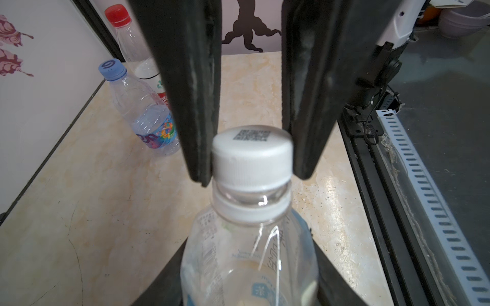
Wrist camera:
Prompt: For this photo, is the round red cap seen at 116,12 or the white cap seen at 252,150 closer to the camera?
Response: white cap

Prompt: Which is nearest the camera out of the bottle seen at 140,105 and the round blue cap seen at 113,70?
Response: round blue cap

Prompt: What's the minimum gripper opening that fits around the bottle seen at 140,105, in m? Just the number.
Response: 0.067

Prompt: Does the round blue cap seen at 113,70 fit in 0.015 m of space side to side?
Response: no

